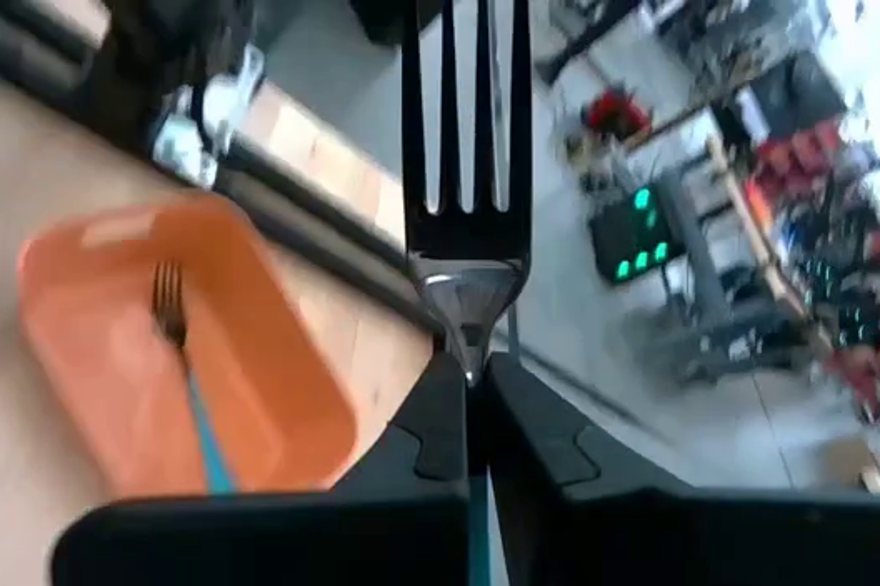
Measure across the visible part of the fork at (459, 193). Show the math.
Physical size ≈ 2.5 cm
Edges: (404, 193), (530, 193)
Apparent size = 530 - 404 = 126 px
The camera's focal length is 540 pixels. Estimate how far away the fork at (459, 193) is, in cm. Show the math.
Distance from the camera = focal length * physical size / apparent size = 540 * 2.5 / 126 = 10.7 cm
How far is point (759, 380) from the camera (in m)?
3.79
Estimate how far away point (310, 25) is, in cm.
236.5
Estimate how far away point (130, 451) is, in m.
0.33
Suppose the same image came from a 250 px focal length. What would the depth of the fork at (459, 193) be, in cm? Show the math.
Distance from the camera = focal length * physical size / apparent size = 250 * 2.5 / 126 = 5.0 cm
